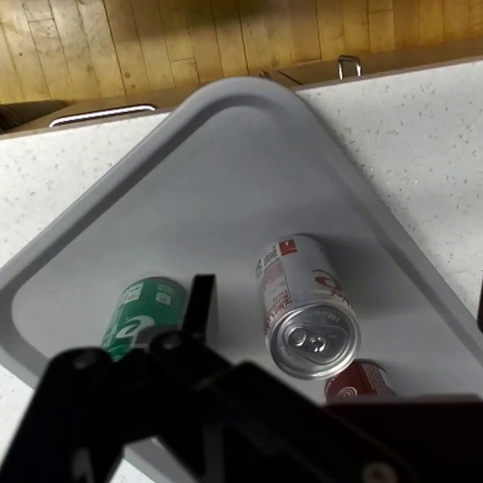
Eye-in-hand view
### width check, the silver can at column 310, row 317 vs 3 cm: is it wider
Yes.

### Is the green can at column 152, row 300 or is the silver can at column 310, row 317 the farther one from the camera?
green can

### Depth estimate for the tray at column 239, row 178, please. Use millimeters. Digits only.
355

